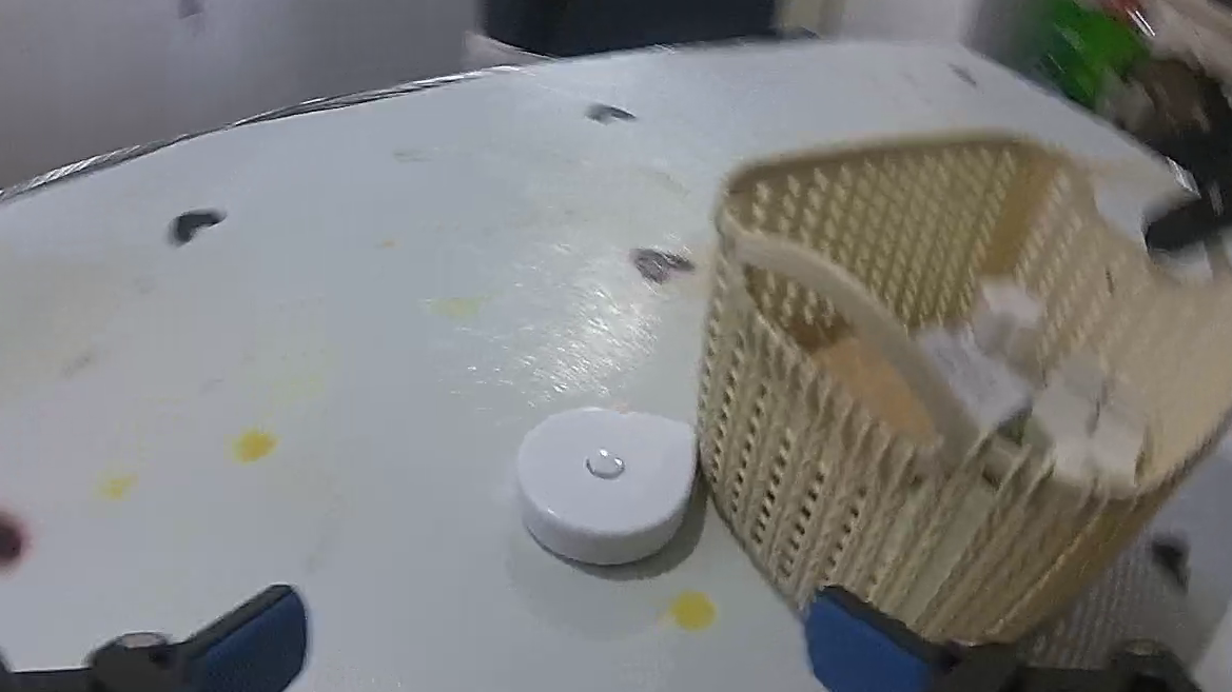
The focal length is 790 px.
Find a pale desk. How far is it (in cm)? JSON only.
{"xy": [349, 324], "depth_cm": 29.6}
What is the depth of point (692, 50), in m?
0.570
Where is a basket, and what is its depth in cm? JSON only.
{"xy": [929, 379], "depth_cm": 13.5}
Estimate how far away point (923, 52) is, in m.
0.666
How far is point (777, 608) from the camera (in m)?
0.215
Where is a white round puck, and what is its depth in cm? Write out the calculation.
Location: (606, 487)
Opposite edges: (516, 479), (691, 496)
Span in pixels = sqrt((691 - 516)**2 + (496 - 479)**2) = 176 px
True span ~ 5.0 cm
Distance from the camera = focal length * true span / span in pixels = 790 * 5.0 / 176 = 22.4 cm
